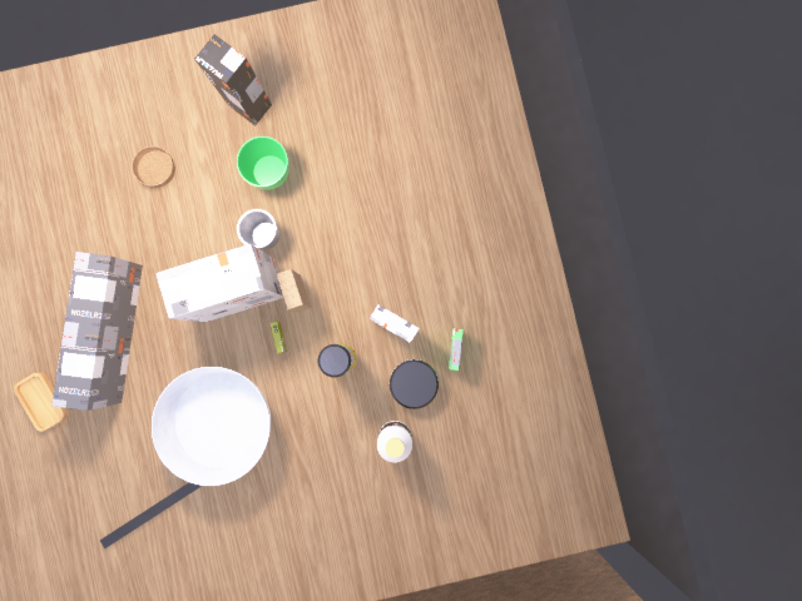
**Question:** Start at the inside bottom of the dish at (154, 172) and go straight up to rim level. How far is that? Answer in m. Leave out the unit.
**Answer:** 0.020

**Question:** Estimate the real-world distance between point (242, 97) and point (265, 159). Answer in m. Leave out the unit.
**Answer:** 0.142

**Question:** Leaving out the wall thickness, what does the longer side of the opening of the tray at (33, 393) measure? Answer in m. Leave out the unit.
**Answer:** 0.086

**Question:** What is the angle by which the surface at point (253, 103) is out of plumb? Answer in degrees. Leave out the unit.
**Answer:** 0

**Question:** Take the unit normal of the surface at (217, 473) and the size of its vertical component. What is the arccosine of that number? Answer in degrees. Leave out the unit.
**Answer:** 79

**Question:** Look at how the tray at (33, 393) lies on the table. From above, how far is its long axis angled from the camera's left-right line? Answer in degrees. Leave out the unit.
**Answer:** 58

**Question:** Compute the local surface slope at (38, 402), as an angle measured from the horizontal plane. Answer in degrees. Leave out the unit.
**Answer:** 0

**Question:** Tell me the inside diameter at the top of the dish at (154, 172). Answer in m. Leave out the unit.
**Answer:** 0.069

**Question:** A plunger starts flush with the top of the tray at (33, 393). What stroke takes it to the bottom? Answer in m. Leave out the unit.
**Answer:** 0.009

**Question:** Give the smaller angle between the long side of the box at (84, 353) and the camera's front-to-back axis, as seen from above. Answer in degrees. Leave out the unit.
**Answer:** 7

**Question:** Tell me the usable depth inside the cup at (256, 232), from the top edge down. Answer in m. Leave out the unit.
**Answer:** 0.074

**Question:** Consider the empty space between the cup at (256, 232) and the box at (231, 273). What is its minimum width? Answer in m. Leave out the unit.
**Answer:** 0.013

